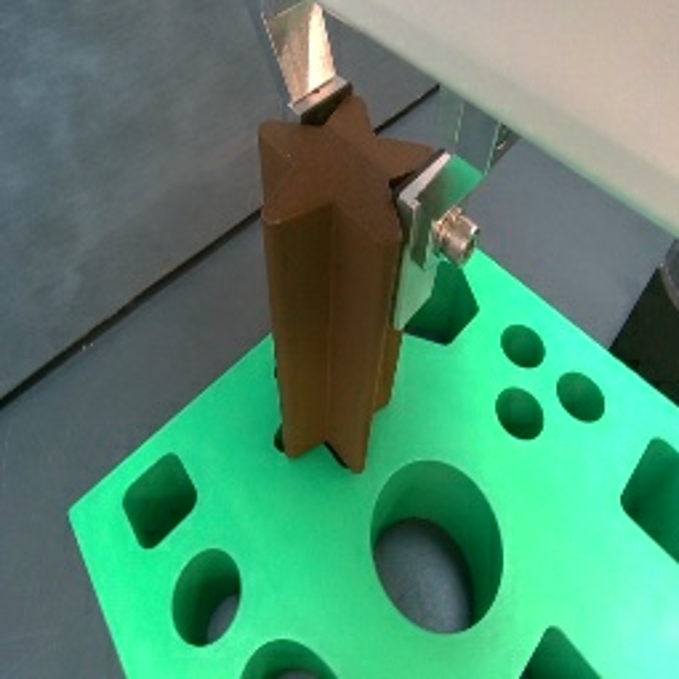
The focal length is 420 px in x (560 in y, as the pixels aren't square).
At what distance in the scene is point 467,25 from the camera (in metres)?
0.071

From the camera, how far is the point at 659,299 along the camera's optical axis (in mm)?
210

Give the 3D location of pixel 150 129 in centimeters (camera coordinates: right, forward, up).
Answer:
(-13.5, 29.4, 11.3)

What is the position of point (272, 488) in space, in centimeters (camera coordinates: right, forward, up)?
(-2.8, 17.7, -4.8)

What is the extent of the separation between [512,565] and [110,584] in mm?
156

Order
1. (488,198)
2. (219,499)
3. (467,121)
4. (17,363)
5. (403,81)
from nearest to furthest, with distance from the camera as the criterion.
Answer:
(467,121) → (219,499) → (17,363) → (488,198) → (403,81)

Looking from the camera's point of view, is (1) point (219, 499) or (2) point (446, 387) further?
(2) point (446, 387)

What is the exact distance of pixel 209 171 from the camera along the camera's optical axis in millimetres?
318

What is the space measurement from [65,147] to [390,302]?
0.840ft

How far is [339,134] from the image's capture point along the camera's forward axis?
130mm

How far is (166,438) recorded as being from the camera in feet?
0.621

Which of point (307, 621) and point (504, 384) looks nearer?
point (307, 621)

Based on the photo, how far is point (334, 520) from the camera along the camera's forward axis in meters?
0.170

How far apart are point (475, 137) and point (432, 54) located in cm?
2.7

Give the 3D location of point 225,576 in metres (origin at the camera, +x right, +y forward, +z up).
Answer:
(-0.050, 0.180, -0.078)

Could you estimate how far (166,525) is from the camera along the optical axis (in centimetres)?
20.1

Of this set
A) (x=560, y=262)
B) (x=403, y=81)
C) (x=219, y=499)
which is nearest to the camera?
(x=219, y=499)

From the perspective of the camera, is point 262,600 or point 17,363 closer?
point 262,600

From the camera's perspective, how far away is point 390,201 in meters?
0.114

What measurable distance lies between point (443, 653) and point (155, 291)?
255 millimetres

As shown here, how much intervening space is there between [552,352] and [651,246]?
0.595ft

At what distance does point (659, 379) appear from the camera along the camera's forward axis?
8.94 inches

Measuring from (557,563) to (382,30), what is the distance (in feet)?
0.510
